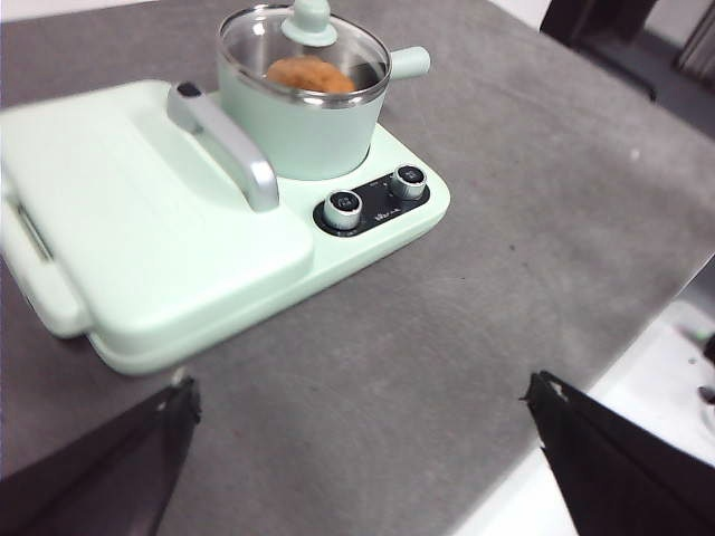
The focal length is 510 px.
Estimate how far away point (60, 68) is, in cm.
59.8
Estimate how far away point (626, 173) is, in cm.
71.9
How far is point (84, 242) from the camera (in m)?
0.347
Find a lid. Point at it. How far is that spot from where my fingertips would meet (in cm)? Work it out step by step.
Where the fingertips would meet: at (369, 390), depth: about 12.3 cm
Lid: at (254, 41), depth: about 48.1 cm
Ahead = object depth - fingertip depth = 48.1 - 12.3 = 35.8 cm
Right of the fingertips: about -10.6 cm
Down from the fingertips: about -24.4 cm
Straight-line distance = sqrt(ahead^2 + right^2 + down^2) = sqrt(35.8^2 + (-10.6)^2 + (-24.4)^2) = 44.6 cm
